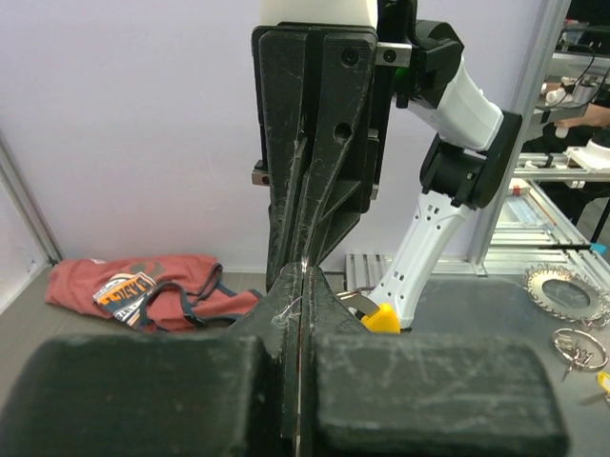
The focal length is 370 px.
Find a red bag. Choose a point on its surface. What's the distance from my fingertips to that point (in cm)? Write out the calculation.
Where the fingertips would meet: at (299, 272), depth ≈ 14.9 cm
Red bag: at (166, 292), depth ≈ 71.1 cm
Ahead = object depth - fingertip depth = 71.1 - 14.9 = 56.2 cm
Right of the fingertips ≈ -26.3 cm
Down from the fingertips ≈ 10.3 cm
Distance = √(ahead² + right² + down²) = √(56.2² + (-26.3)² + 10.3²) = 62.9 cm
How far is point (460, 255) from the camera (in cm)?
86.4
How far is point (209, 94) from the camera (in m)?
0.680
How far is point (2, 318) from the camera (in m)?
0.745
